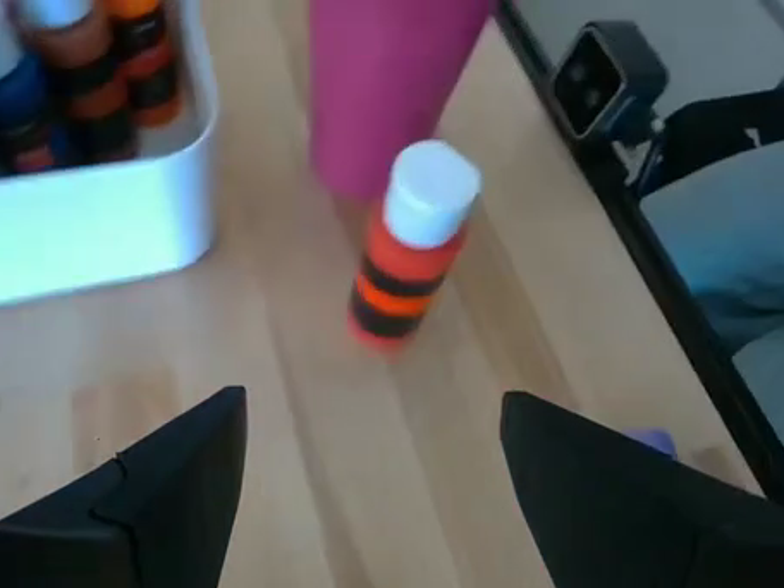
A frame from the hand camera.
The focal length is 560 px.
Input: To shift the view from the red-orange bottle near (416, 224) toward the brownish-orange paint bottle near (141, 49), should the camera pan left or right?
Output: left
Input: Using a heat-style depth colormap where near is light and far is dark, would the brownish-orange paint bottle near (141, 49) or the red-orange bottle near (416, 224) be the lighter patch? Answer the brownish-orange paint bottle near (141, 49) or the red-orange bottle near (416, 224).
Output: the red-orange bottle
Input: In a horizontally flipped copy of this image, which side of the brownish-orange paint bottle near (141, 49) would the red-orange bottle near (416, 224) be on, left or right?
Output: left
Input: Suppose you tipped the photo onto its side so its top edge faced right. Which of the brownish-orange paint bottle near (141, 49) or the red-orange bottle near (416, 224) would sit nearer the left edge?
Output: the red-orange bottle
